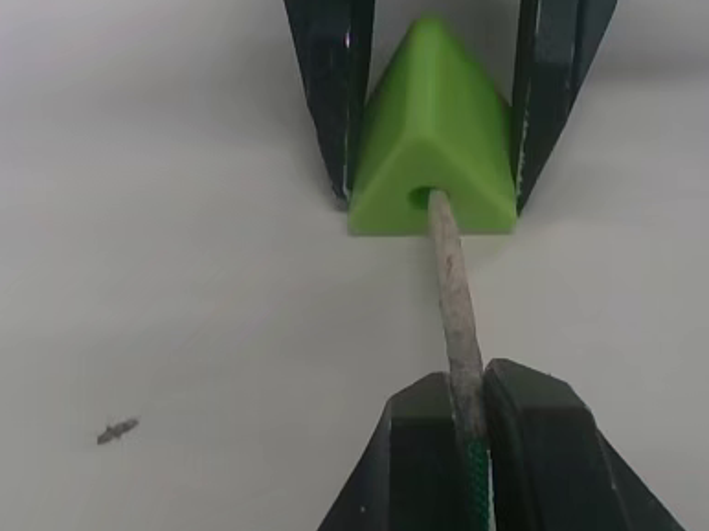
- greater camera distance (the spot at pixel 221,230, the spot at pixel 515,436): The spot at pixel 221,230
- depth at the spot at pixel 458,140: 12 centimeters
- the spot at pixel 515,436 → the spot at pixel 421,410 length: 1 centimeter
- the spot at pixel 399,65 depth from viewpoint: 14 centimeters
